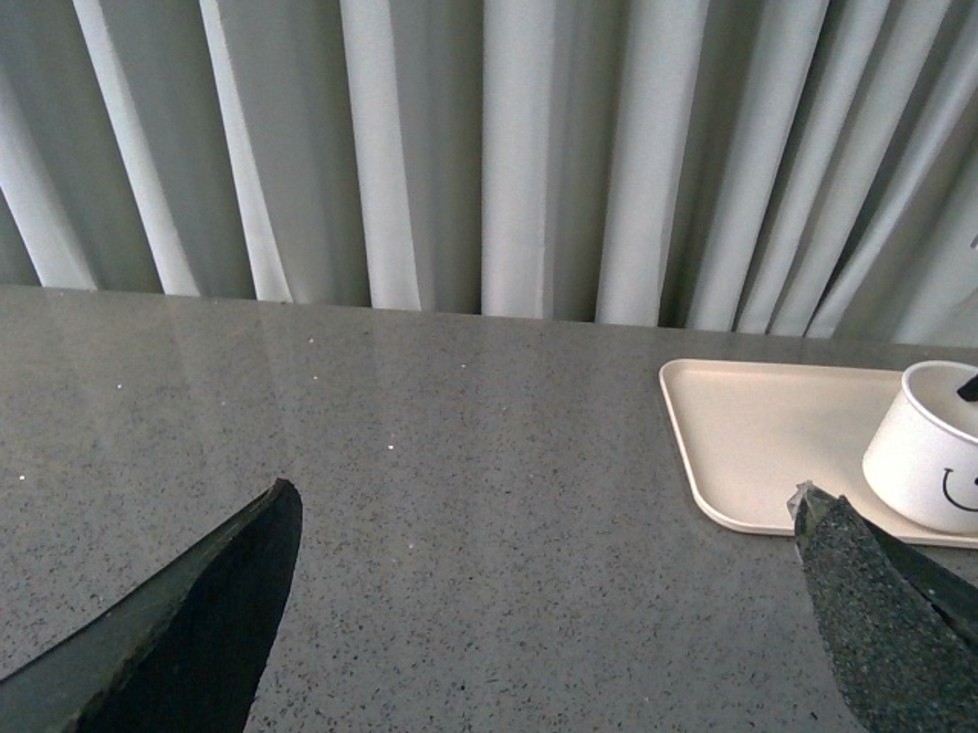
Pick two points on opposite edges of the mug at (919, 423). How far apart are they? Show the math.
Actual size ≈ 11.3 cm
Edge pixels: (919, 362), (919, 523)
Size in pixels = 523 − 362 = 161 px
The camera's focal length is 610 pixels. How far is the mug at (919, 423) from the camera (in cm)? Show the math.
Distance = focal length × actual size ÷ size in pixels = 610 × 11.3 ÷ 161 = 42.8 cm
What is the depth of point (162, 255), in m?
0.700
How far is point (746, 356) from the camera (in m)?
0.625
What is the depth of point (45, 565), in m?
0.382
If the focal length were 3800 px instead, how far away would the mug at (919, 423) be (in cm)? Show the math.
Distance = focal length × actual size ÷ size in pixels = 3800 × 11.3 ÷ 161 = 266.7 cm
